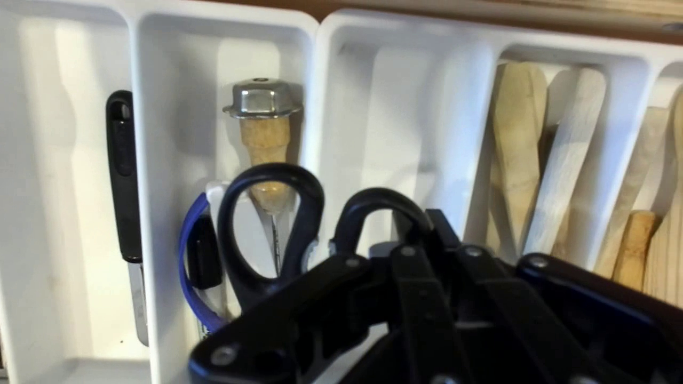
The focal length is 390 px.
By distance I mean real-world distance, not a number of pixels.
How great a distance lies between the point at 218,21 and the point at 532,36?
17.5cm

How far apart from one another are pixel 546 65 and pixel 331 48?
13.5 cm

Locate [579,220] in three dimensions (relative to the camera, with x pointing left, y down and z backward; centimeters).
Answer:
(-15.2, 1.8, -25.2)

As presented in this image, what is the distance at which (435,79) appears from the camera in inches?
9.93

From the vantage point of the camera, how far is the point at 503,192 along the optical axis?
0.25 m

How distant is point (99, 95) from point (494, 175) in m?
0.26

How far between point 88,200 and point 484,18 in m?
0.27

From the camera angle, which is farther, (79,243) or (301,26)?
(79,243)

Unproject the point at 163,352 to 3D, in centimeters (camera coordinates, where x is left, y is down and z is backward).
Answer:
(12.3, 11.0, -26.8)

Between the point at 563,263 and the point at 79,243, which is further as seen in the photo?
the point at 79,243

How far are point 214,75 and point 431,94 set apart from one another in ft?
0.46

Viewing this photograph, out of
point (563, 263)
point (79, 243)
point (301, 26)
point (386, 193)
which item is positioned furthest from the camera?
point (79, 243)

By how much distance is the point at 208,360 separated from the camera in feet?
0.27

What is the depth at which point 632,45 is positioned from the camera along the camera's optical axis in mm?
216

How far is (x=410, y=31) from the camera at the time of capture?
22.4 cm

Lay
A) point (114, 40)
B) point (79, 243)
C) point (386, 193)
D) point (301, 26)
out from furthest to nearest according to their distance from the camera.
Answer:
point (79, 243), point (114, 40), point (301, 26), point (386, 193)

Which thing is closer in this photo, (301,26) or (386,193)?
(386,193)

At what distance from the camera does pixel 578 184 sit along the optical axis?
25.3 cm

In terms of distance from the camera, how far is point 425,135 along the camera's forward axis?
264 mm

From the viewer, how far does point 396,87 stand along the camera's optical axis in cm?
25.3

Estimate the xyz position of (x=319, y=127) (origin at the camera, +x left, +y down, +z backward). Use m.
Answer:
(0.013, -0.037, -0.220)

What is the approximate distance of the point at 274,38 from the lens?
0.23m

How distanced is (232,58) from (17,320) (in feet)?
0.72
